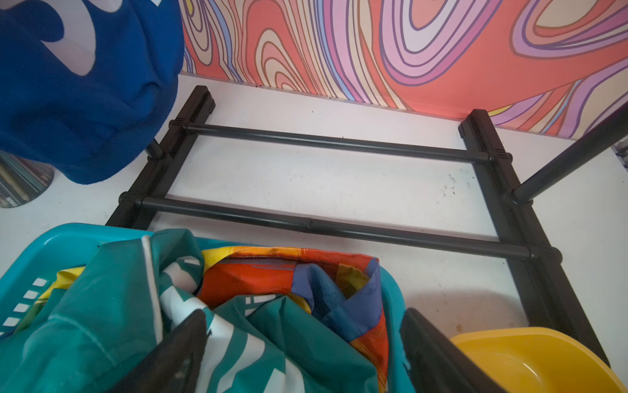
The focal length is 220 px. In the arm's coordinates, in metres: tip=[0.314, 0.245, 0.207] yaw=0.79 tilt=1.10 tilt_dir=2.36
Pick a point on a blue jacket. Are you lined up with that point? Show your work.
Blue jacket: at (92, 56)
Where the gripper would land if lowered straight down: (304, 341)
Offset right in the image ≈ -0.201 m
Offset up in the image ≈ 0.204 m
Image right, in the arm's axes = (cos(yaw), sin(yaw)) = (cos(0.79), sin(0.79)) = (0.704, 0.710)
Image up, in the arm's axes = (-sin(yaw), cos(yaw)) = (-0.710, 0.704)
Move = offset right × image right + offset up × image up = -0.201 × (0.704, 0.710) + 0.204 × (-0.710, 0.704) = (-0.286, 0.001) m
Goal = tip + move = (0.314, 0.245) + (-0.286, 0.001) = (0.028, 0.246) m
Length of the move = √((-0.286)² + 0.001²) = 0.286 m
Lined up (within 0.02 m)? 0.286 ≥ 0.02, so no
